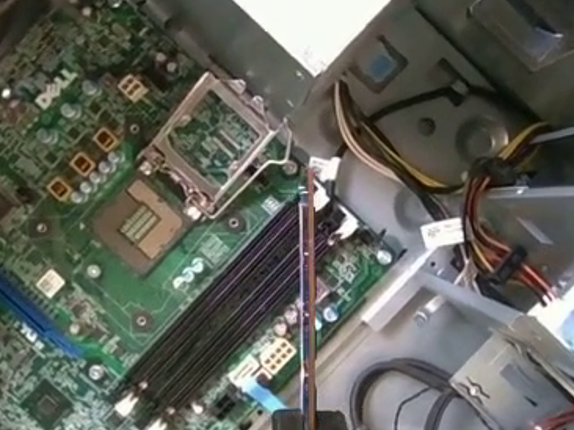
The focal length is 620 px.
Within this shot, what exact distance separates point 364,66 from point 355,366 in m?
0.17

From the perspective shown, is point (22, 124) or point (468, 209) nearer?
point (468, 209)

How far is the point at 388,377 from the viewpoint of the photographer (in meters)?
0.36

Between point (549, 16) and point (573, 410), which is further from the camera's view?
point (573, 410)

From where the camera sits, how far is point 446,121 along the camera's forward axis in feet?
1.17

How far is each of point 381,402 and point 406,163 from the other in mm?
139

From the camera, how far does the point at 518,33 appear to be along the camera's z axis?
0.21m

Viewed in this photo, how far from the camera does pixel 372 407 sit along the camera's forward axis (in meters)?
0.36

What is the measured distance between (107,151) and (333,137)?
124 millimetres

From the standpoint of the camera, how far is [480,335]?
0.36 metres

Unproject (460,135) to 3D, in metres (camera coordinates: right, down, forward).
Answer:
(0.098, -0.045, 0.357)

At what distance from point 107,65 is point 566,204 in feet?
0.79

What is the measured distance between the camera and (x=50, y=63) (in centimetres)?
33.6

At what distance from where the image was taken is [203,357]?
1.103 feet

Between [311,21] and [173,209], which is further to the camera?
[173,209]

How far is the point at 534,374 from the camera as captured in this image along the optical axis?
1.010ft

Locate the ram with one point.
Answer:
(308,313)

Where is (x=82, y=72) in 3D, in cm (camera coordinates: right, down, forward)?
(-11.2, -7.7, 33.6)
